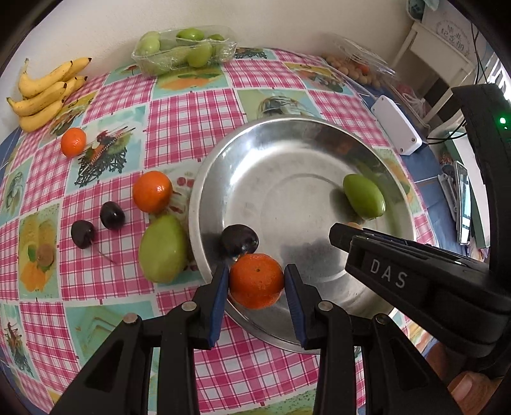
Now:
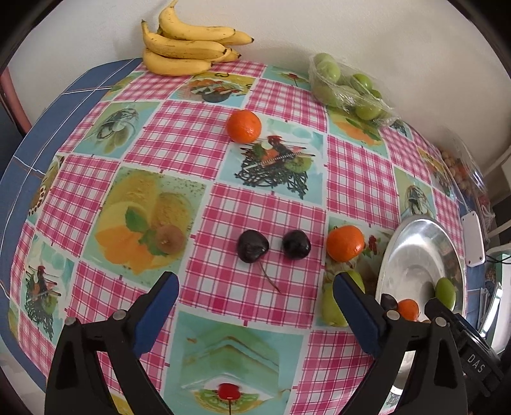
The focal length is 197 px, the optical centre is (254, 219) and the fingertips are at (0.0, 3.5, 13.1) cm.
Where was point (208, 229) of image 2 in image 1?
[64, 235]
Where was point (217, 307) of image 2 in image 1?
[81, 294]
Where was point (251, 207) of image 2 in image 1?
[85, 202]
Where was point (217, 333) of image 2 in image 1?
[88, 317]
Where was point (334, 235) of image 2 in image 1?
[135, 190]
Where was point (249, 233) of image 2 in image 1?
[74, 224]
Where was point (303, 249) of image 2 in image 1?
[113, 217]
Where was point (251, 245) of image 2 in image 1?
[77, 233]
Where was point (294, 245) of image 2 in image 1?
[105, 217]
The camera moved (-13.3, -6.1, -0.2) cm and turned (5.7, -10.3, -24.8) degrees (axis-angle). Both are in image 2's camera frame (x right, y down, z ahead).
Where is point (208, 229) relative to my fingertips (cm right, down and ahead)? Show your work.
Match in image 1: (64, 235)
Lens distortion: too large to triangulate
Depth by eye ≈ 17.9 cm
Right of the camera = (x - centre x) · depth / focal length = (208 - 254) · 17.9 / 197 = -4.2 cm
Down from the camera = (y - centre y) · depth / focal length = (229 - 219) · 17.9 / 197 = 0.9 cm
From the fingertips = (right, down, depth) - fingertips = (-4.2, 0.9, 17.9) - (0.0, 3.5, 13.1) = (-4.2, -2.6, 4.8) cm
Would closing now pinch that exact spot? no
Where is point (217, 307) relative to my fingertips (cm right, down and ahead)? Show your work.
Match in image 1: (81, 294)
Lens distortion: too large to triangulate
Depth by eye ≈ 15.4 cm
Right of the camera ≈ -3.1 cm
Down from the camera ≈ 7.5 cm
From the fingertips = (right, down, depth) - fingertips = (-3.1, 7.5, 15.4) - (0.0, 3.5, 13.1) = (-3.1, 4.0, 2.3) cm
Would closing now pinch that exact spot? no
